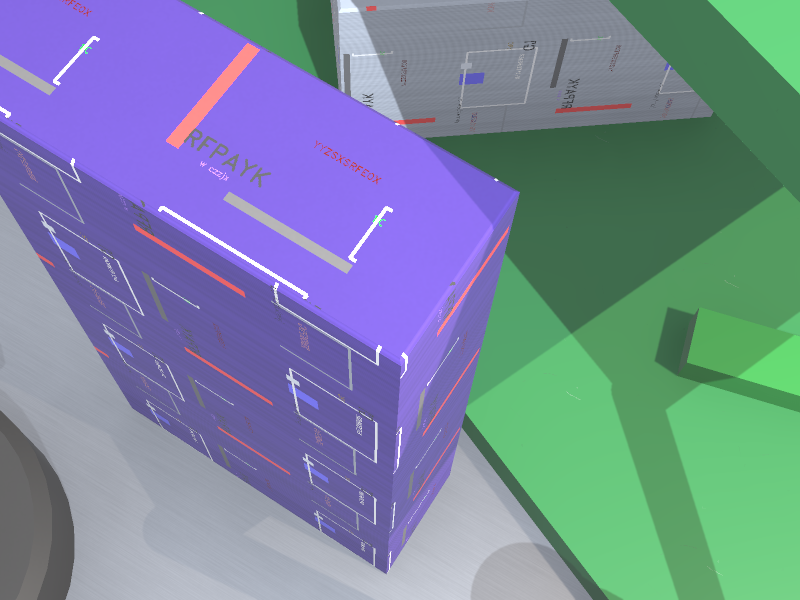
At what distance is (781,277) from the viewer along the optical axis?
380mm

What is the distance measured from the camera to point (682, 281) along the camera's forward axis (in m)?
0.379

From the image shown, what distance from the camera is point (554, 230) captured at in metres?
0.385

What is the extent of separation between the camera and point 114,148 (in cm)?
19.5

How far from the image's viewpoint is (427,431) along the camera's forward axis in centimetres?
25.6

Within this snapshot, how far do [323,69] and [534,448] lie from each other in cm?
15.1

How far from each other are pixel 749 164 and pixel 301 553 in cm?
19.7

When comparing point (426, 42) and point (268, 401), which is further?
point (426, 42)

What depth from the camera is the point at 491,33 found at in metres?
0.345

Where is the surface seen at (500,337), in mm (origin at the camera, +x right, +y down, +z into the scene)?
(32, 12, 370)

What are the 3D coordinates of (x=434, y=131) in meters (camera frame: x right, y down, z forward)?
(0.012, -0.057, 0.393)

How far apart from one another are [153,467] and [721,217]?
0.201 metres

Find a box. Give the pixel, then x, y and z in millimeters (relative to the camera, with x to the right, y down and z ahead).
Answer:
(254, 254), at (-23, -7, 188)

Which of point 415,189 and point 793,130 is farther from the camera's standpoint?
point 415,189

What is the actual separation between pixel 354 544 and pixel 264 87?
0.180 metres

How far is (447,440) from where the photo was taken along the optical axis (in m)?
0.305

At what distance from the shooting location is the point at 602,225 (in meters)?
0.386

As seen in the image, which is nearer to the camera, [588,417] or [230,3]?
[588,417]
